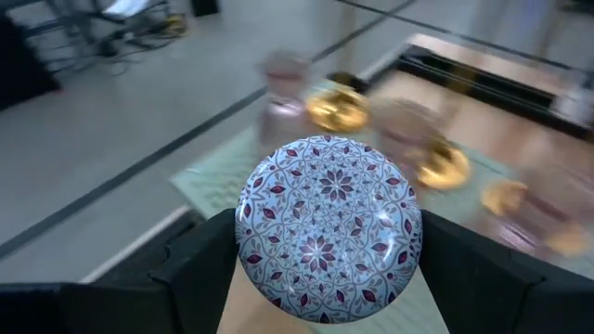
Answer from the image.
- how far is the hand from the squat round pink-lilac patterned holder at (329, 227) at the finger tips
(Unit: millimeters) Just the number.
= 15
